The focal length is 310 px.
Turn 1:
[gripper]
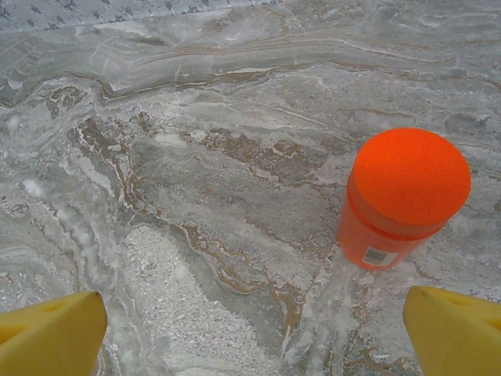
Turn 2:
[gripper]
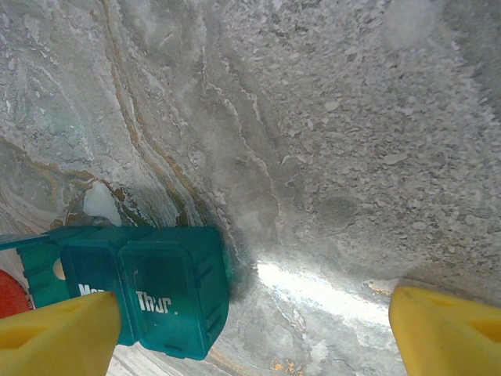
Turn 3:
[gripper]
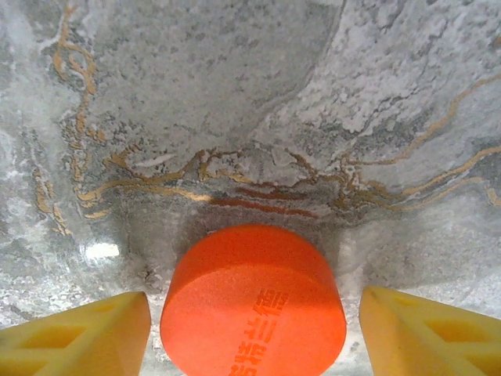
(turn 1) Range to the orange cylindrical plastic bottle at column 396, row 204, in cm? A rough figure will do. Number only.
14
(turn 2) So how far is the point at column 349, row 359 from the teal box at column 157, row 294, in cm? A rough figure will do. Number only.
7
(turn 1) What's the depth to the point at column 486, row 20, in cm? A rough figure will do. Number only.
30
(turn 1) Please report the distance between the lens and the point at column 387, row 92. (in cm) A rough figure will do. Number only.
29
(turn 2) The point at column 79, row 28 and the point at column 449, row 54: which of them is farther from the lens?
point at column 79, row 28
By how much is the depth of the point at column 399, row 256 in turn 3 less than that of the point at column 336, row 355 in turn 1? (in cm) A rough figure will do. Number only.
12
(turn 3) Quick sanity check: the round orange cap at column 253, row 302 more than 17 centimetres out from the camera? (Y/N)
N
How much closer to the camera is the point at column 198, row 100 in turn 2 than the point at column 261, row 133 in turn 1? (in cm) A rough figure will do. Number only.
19
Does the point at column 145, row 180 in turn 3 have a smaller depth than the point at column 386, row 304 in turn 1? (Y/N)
Y
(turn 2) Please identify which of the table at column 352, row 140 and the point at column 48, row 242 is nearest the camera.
table at column 352, row 140
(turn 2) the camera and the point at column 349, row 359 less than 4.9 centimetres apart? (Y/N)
N
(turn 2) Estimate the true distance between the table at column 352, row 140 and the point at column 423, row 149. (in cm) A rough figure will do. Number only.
2
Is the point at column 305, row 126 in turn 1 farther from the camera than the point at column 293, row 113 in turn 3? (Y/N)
Y
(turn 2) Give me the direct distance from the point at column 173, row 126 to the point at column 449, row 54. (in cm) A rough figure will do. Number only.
8
